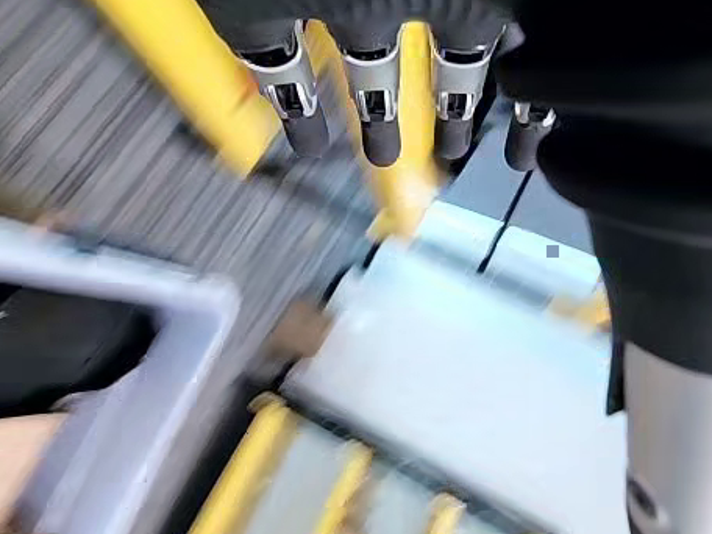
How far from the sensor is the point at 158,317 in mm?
577

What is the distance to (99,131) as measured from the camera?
82.1cm

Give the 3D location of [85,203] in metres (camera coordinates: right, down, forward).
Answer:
(-0.445, -0.105, 0.866)

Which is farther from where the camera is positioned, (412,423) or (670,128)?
(412,423)

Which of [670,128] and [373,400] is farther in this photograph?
[373,400]

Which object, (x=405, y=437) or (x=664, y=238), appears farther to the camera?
(x=405, y=437)

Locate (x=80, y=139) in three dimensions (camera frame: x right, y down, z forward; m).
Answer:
(-0.422, -0.197, 0.806)

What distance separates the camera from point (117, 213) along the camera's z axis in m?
0.922

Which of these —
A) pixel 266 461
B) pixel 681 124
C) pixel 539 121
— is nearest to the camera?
pixel 681 124

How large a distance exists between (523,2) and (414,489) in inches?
72.14

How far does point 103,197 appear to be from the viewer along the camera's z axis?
0.888 meters

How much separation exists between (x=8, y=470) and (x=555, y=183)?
1.880 feet

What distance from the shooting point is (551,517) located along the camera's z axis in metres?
1.644

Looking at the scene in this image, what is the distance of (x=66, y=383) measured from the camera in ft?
1.564

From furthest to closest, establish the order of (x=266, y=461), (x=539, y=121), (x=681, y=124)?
(x=266, y=461) → (x=539, y=121) → (x=681, y=124)

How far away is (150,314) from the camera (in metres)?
0.527

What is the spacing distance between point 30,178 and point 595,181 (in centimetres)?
88.6

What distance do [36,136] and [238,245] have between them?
490mm

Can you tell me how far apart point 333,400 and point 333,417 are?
0.058 metres

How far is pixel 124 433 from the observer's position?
0.617 m

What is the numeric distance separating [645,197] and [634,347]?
2.5 centimetres

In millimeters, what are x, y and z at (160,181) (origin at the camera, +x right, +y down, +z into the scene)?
(-361, -159, 955)

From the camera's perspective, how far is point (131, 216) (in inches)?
37.31
